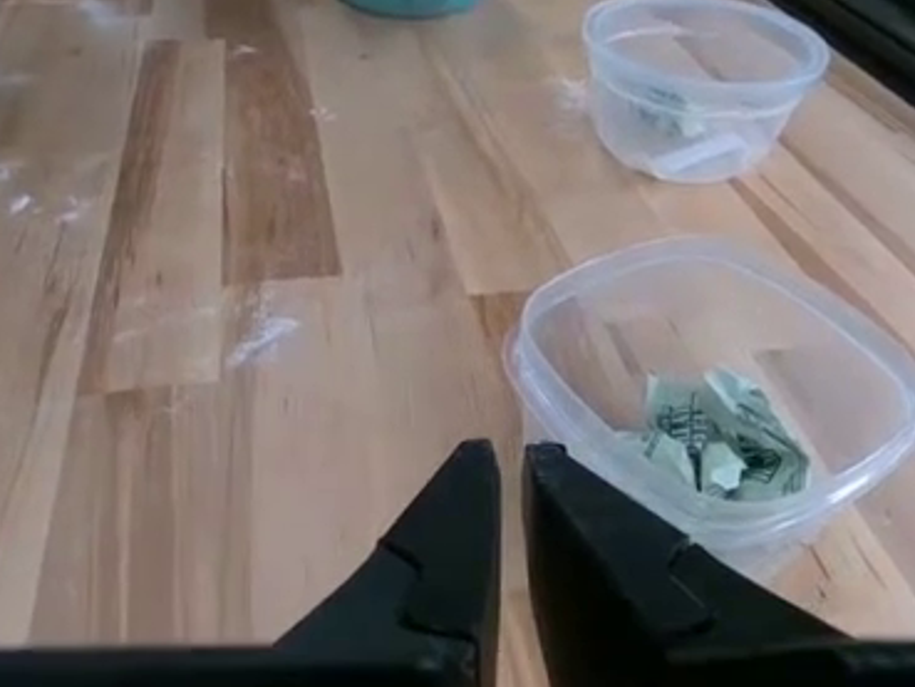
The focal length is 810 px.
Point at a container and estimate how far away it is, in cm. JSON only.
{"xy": [673, 308], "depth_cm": 29.4}
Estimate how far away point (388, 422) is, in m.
0.246
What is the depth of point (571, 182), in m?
0.357
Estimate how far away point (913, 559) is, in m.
0.217
